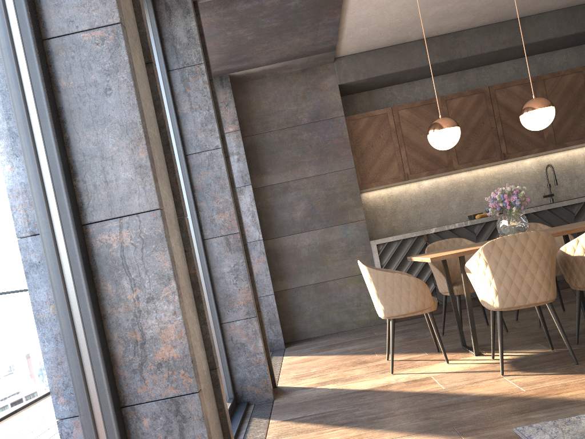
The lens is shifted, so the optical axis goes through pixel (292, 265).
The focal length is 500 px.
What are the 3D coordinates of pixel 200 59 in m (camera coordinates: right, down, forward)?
(-0.64, -1.43, 3.50)

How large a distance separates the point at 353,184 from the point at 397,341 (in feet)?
6.43

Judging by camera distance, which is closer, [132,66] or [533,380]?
[132,66]

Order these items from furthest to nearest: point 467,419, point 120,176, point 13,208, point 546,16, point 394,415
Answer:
point 546,16 → point 394,415 → point 467,419 → point 120,176 → point 13,208

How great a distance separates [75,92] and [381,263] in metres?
4.42

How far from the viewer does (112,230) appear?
162cm

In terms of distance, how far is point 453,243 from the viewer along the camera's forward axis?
4555 mm

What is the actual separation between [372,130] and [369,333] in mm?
2338

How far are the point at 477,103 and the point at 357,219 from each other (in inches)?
76.1

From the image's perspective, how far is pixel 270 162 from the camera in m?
5.74

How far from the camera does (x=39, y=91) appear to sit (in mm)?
1552

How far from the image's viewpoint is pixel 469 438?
90.1 inches

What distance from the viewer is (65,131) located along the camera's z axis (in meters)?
1.61

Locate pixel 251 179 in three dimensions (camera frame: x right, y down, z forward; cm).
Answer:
(-47, -98, 575)

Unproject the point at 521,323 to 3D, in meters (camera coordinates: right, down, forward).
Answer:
(1.98, 0.50, 4.36)

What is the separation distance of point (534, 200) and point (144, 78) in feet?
18.1

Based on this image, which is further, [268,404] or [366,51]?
[366,51]

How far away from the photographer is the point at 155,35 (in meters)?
3.44

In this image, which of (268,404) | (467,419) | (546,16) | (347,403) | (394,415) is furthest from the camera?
(546,16)

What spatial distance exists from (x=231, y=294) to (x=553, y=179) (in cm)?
462

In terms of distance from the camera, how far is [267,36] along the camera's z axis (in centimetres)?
469

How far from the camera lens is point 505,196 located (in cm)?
364

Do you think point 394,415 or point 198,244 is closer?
point 394,415
